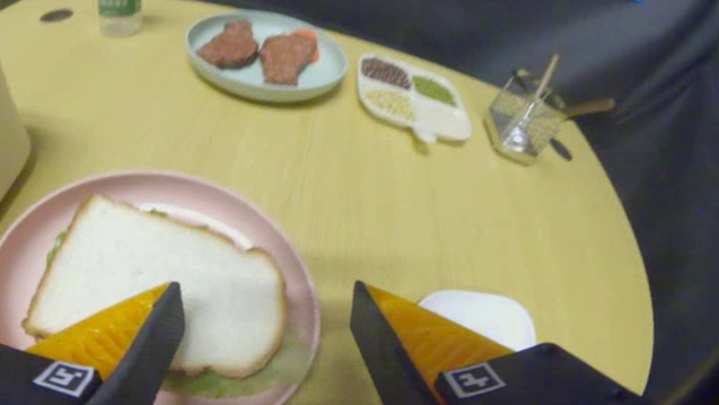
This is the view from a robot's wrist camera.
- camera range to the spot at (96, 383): 60 mm
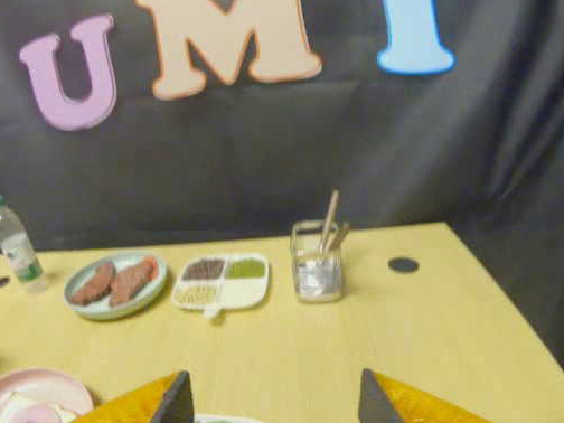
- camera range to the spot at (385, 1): 643 mm
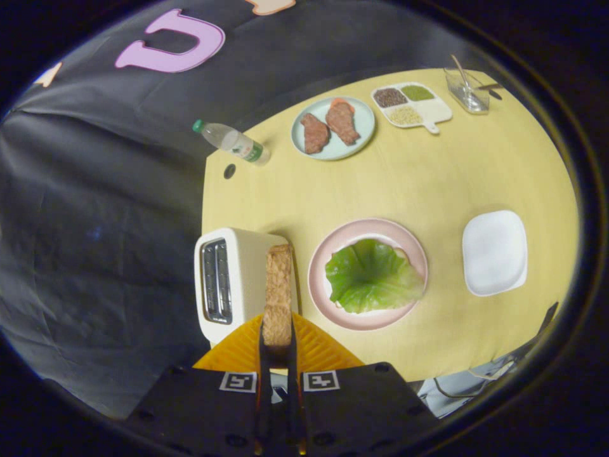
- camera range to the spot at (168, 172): 717 mm
